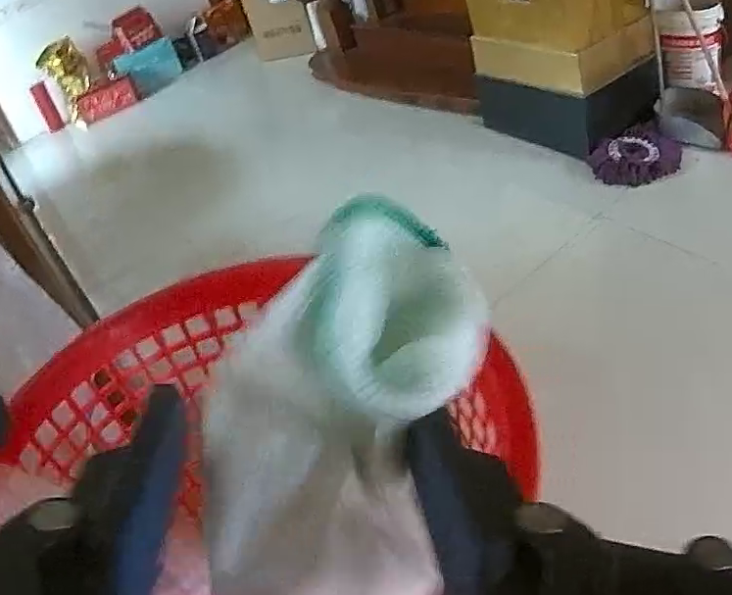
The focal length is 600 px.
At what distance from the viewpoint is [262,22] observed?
323.9 centimetres

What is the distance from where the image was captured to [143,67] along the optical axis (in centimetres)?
364.2

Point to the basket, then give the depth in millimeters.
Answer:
(79, 401), 243 millimeters

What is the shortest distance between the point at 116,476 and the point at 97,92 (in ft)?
13.360

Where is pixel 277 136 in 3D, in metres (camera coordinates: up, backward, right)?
(0.687, -2.493, -0.372)

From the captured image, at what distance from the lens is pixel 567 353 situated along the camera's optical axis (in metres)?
1.203

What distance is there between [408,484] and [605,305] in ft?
4.154

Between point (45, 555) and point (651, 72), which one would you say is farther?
point (651, 72)

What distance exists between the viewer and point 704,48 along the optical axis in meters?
1.544

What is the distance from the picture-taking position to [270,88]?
304.3 cm

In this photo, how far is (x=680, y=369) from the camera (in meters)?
1.079

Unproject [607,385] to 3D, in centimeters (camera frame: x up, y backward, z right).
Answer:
(-17.9, -111.2, 47.6)

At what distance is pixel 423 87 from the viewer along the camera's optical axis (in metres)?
2.316

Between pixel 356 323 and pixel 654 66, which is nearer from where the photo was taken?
pixel 356 323

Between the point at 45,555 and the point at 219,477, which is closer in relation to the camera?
the point at 45,555

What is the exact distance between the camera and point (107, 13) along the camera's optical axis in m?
3.761

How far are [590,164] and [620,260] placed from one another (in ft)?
1.451

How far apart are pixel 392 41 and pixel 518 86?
0.979 meters

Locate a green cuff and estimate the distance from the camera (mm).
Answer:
[348, 351], 112 mm
